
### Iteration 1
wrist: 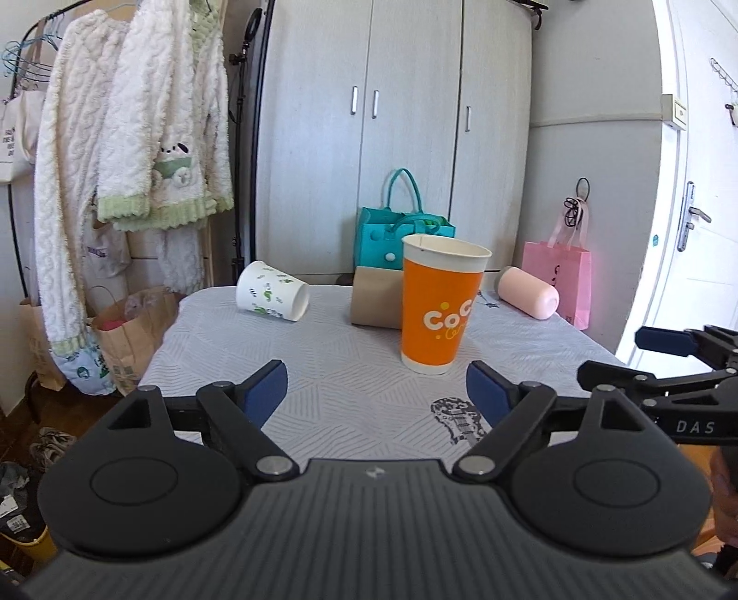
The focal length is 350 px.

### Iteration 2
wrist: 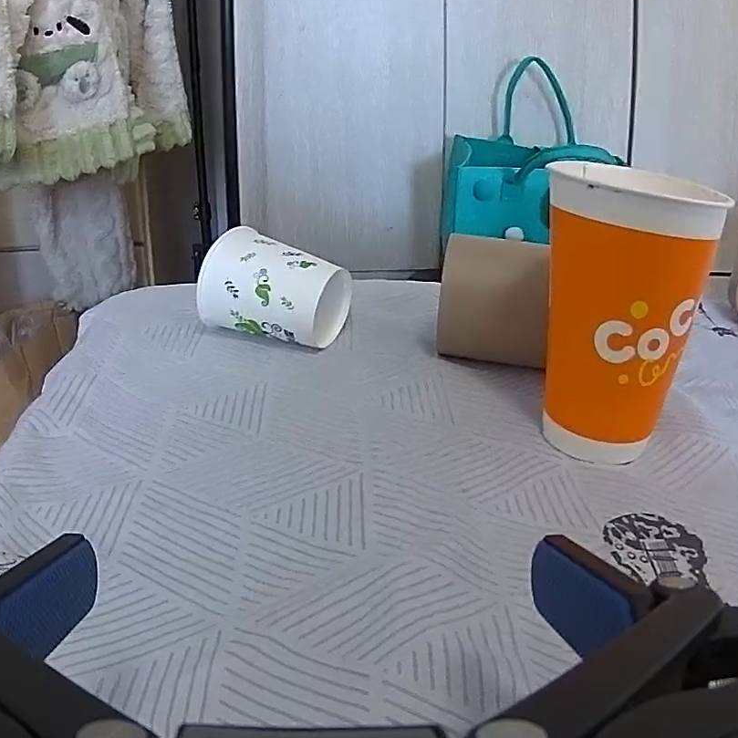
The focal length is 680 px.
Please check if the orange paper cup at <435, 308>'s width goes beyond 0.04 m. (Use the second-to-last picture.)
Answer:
Yes
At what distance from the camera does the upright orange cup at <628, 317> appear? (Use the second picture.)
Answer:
0.274 m
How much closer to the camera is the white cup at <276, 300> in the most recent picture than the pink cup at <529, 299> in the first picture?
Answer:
0.106 m
